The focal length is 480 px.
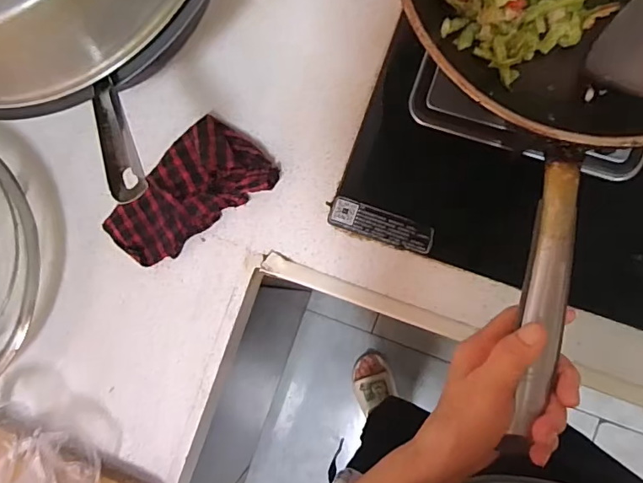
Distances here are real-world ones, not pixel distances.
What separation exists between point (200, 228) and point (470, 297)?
29.4 centimetres

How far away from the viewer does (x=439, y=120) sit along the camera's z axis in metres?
0.51

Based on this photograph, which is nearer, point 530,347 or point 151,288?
point 530,347

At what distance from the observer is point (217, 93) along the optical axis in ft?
1.80

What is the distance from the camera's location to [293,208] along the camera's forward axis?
1.702 feet

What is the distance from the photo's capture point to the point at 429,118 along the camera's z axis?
0.51 metres

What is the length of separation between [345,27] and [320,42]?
0.03 m

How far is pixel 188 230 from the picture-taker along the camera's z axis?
51.6 centimetres

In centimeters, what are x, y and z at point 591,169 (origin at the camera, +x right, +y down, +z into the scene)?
(26.6, -6.9, 48.6)

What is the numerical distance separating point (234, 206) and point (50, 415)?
314 mm

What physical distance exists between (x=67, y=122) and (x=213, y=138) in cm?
18.8

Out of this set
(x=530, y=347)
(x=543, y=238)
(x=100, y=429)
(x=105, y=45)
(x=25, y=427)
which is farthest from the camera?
(x=100, y=429)

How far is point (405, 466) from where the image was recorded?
1.036 feet

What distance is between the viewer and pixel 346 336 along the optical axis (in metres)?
1.26

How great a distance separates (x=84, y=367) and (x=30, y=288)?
0.10 metres

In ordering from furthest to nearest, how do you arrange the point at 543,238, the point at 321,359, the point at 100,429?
1. the point at 321,359
2. the point at 100,429
3. the point at 543,238

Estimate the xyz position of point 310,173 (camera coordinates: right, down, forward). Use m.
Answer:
(-0.012, -0.071, 0.524)

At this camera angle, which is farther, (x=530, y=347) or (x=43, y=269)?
(x=43, y=269)

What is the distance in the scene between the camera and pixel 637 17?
0.41 metres

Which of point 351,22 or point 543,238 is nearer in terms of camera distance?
point 543,238

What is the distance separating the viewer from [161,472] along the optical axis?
497mm

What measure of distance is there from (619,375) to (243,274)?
39.2cm

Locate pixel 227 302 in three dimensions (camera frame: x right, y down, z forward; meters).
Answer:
(-0.102, 0.068, 0.515)
